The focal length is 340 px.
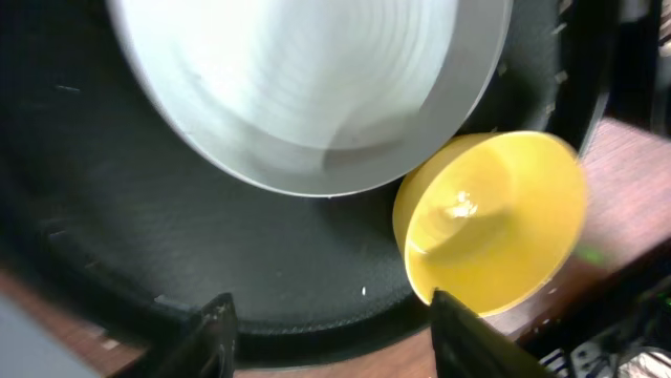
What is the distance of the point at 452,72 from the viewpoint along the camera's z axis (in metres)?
0.20

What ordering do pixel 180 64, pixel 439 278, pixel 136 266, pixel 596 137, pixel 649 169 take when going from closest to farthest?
pixel 180 64 < pixel 136 266 < pixel 439 278 < pixel 596 137 < pixel 649 169

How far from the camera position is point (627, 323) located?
0.997 ft

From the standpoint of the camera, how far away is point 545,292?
30.6 centimetres

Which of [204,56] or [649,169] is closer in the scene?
[204,56]

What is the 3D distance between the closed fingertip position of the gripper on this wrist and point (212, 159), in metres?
0.11

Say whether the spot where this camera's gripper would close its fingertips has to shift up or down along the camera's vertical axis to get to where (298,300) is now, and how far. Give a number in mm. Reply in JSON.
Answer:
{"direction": "down", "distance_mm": 44}

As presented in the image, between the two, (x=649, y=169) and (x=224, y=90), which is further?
(x=649, y=169)

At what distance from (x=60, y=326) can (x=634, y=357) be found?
18.65 inches

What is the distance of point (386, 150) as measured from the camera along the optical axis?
0.673ft

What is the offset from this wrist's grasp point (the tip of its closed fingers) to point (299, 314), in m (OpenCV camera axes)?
(-0.025, 0.055, 0.146)

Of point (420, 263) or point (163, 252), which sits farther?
point (420, 263)

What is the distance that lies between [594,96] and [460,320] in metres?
0.22

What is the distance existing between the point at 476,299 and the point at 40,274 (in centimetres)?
25.1

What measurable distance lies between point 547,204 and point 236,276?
20.8 centimetres

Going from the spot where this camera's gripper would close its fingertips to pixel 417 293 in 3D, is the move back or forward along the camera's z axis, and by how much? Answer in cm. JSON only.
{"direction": "forward", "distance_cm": 10.1}

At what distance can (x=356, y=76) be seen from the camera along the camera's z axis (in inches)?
7.54

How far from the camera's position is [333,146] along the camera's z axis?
202mm

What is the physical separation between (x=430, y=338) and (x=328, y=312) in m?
0.10

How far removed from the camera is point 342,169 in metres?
0.20

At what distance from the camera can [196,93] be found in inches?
6.67

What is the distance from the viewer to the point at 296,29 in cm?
17.5

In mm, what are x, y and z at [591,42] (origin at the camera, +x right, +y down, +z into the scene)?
(160, -92, 211)

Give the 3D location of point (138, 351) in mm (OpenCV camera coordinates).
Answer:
(-130, 106, 222)

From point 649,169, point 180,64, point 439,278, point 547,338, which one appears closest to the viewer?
point 180,64

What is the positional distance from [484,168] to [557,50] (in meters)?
0.09

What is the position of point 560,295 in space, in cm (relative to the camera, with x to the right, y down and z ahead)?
(20.8, 9.8, 31.3)
